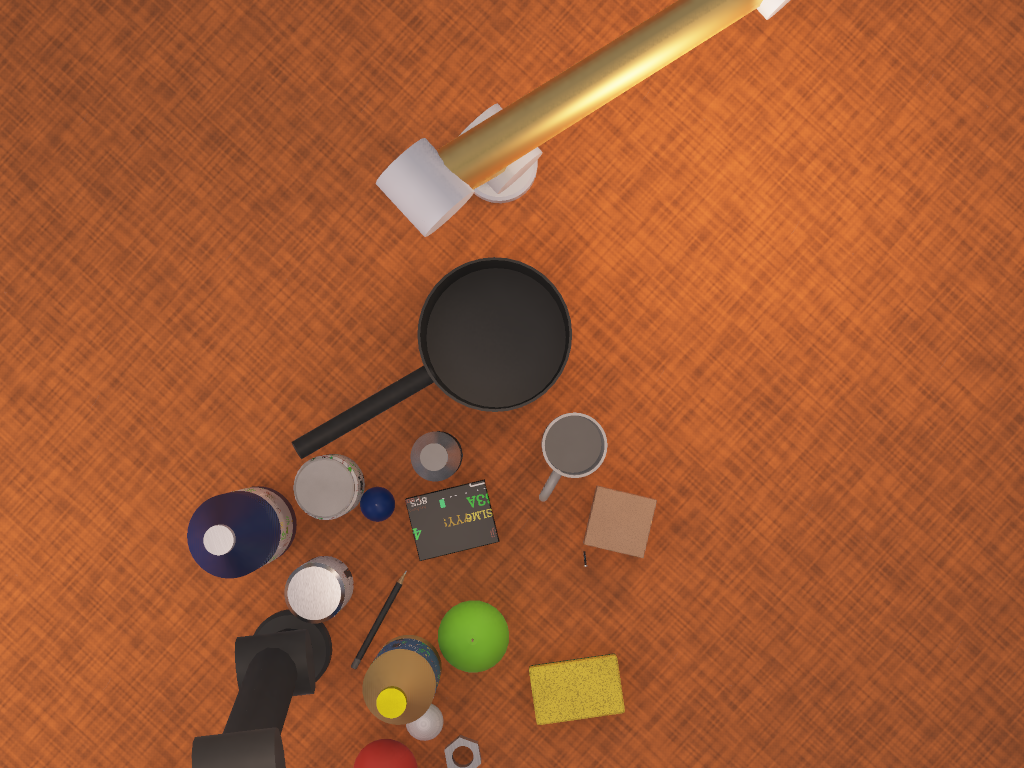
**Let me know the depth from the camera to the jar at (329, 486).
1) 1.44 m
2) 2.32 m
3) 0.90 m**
2) 2.32 m

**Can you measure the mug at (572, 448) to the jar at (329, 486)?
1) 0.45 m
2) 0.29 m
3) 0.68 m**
2) 0.29 m

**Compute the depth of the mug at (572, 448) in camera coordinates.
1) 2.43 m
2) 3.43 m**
1) 2.43 m

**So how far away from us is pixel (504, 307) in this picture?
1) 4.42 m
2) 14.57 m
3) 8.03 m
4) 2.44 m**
4) 2.44 m

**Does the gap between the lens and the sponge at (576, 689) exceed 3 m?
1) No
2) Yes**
1) No

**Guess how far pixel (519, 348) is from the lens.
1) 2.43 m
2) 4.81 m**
1) 2.43 m

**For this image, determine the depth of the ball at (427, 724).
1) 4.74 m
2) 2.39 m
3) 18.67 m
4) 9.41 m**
2) 2.39 m

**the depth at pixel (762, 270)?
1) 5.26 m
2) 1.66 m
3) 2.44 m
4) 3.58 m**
3) 2.44 m

